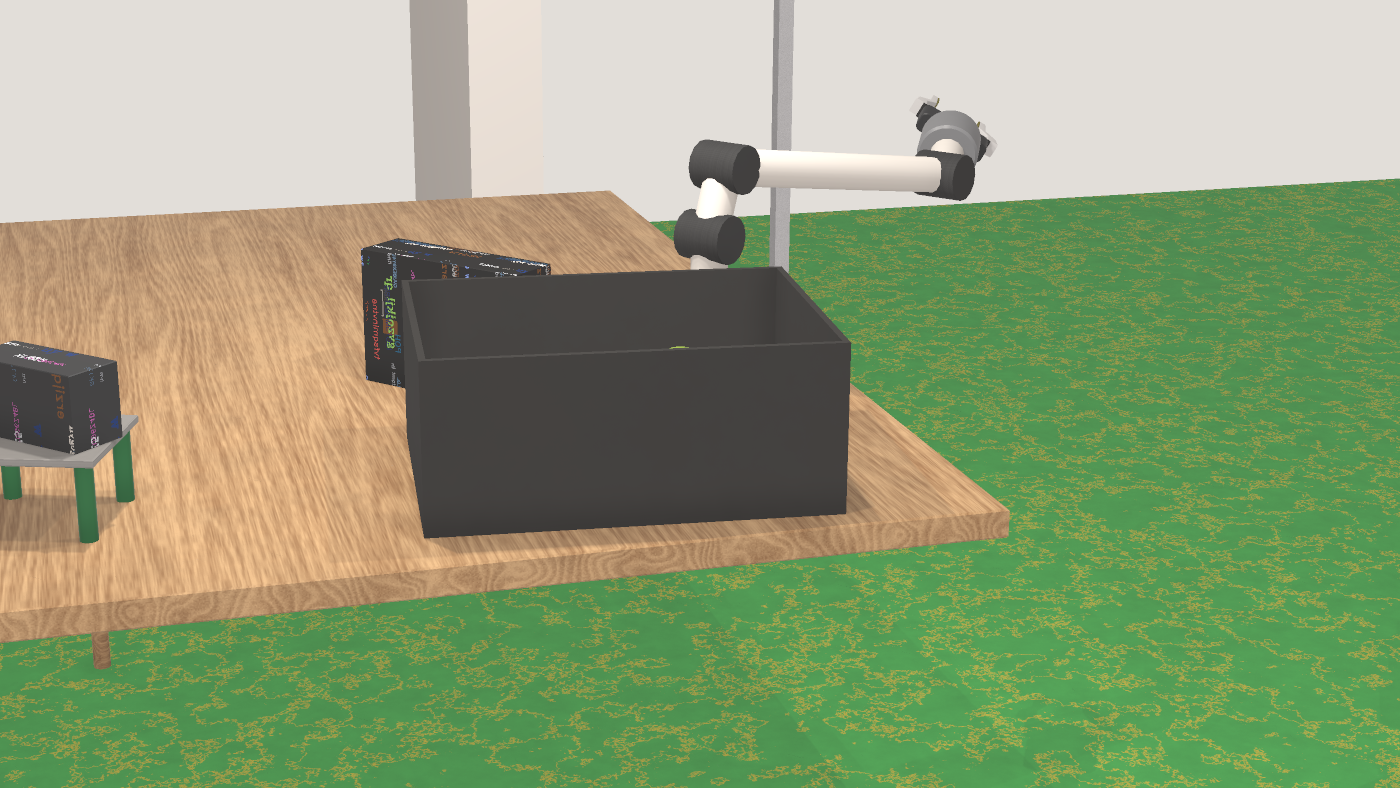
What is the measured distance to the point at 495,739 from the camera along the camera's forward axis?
3356 millimetres

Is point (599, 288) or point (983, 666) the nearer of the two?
point (599, 288)

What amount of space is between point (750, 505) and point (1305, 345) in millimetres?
3850

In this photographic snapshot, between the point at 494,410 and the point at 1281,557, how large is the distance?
2.552m

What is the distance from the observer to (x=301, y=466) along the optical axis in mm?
2164

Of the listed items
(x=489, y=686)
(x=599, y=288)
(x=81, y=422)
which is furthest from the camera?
(x=489, y=686)

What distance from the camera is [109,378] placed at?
1963mm

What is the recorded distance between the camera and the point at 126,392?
2.399 metres

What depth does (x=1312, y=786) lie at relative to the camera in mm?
3227

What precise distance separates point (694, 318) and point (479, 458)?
0.389m

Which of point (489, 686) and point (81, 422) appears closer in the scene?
point (81, 422)

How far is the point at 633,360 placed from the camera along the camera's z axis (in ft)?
6.433

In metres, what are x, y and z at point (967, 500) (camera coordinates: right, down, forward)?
(0.260, 0.103, 2.084)

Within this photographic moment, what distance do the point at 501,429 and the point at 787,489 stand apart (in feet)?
0.914

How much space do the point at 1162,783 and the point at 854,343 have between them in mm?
2434

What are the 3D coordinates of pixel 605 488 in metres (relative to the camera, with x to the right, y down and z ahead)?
(-0.088, 0.088, 1.992)

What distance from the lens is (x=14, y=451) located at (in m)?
1.949

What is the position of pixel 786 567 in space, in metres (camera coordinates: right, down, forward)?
(0.163, 0.328, 4.054)

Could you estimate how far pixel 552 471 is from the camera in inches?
77.88

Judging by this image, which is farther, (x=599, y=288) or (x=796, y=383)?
(x=599, y=288)

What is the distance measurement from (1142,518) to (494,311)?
7.850 feet

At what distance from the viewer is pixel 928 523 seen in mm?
2041

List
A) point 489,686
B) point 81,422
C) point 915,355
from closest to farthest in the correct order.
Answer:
1. point 81,422
2. point 489,686
3. point 915,355
